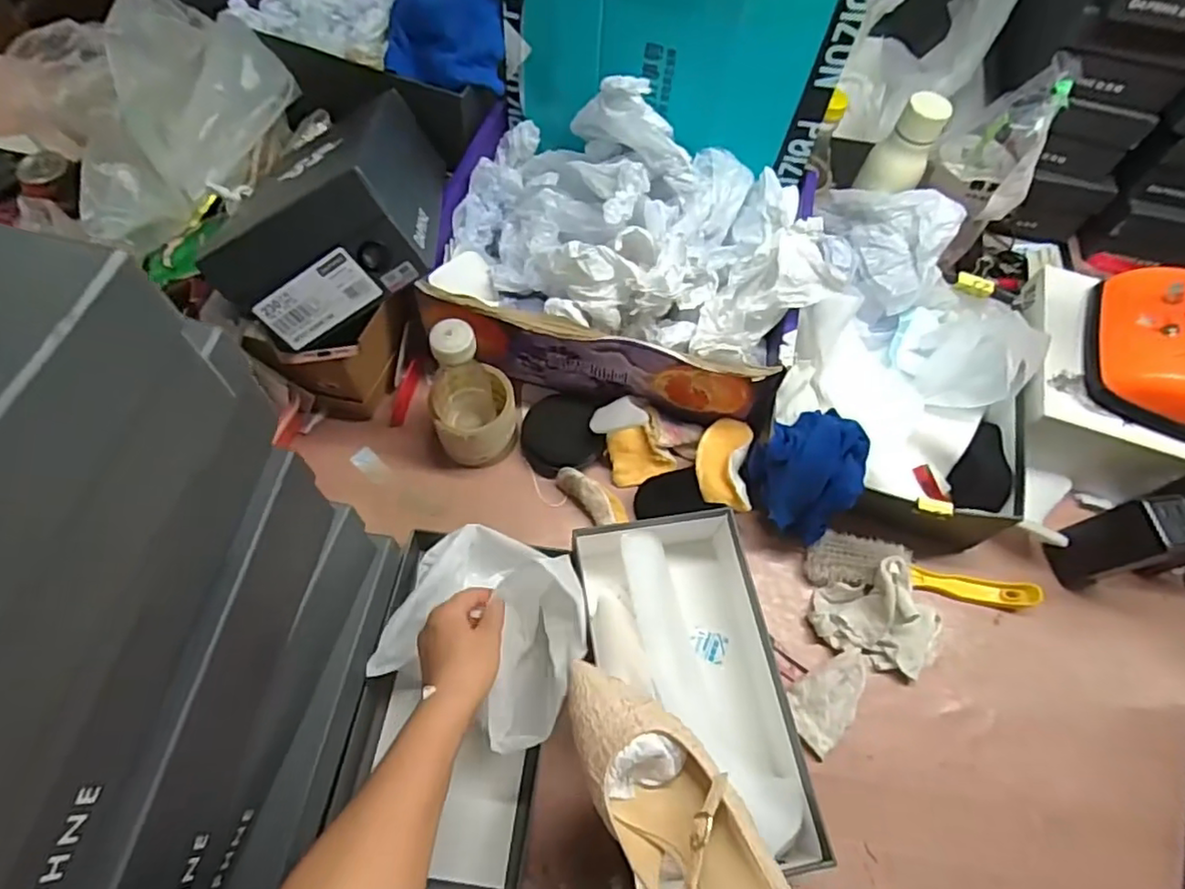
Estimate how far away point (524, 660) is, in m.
0.508
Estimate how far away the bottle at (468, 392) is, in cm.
63.9
